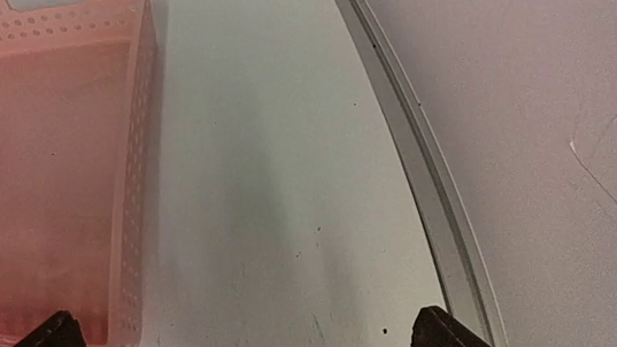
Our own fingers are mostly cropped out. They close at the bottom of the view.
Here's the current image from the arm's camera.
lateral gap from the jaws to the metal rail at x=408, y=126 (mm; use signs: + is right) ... 141
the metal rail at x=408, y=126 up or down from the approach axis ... down
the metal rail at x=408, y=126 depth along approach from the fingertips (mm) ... 235
